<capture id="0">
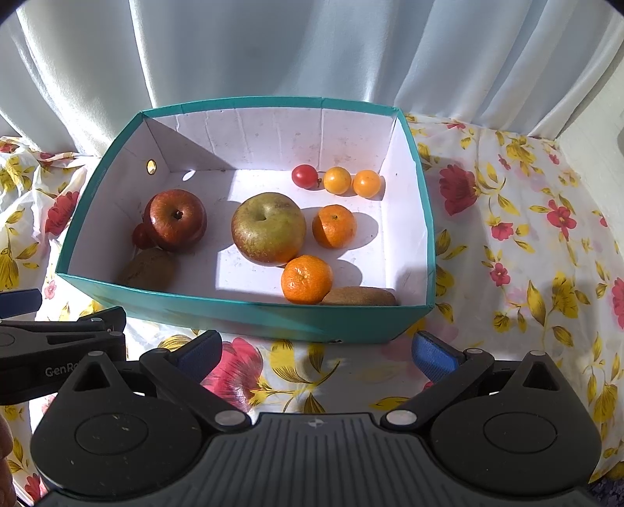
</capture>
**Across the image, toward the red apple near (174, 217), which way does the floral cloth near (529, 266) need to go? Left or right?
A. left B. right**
A

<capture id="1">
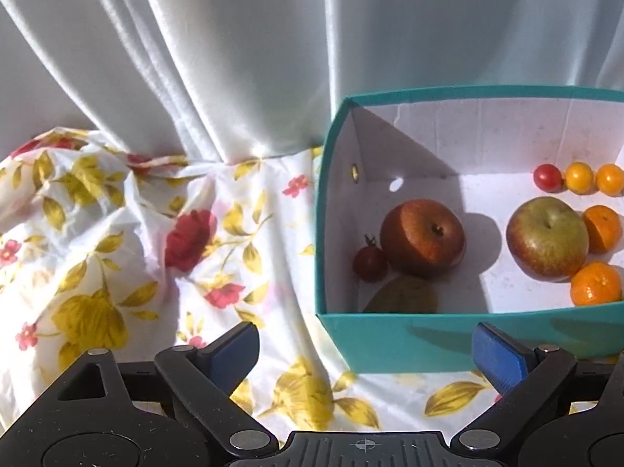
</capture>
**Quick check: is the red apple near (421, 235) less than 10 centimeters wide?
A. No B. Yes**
B

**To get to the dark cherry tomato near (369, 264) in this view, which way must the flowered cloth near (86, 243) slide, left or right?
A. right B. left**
A

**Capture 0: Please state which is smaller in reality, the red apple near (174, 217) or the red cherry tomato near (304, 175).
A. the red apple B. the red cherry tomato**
B

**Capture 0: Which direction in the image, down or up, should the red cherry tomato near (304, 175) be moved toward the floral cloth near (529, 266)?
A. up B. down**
B

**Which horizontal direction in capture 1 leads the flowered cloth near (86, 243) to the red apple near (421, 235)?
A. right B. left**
A

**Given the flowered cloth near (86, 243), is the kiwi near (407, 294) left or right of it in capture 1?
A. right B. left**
A

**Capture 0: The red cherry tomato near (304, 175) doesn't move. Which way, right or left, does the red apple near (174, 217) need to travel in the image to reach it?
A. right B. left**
A

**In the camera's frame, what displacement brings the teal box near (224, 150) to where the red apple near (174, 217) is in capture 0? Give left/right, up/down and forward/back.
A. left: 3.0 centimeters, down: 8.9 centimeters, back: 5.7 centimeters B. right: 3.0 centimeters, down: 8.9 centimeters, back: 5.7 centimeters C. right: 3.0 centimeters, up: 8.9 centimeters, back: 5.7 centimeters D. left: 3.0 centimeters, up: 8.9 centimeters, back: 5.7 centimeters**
A

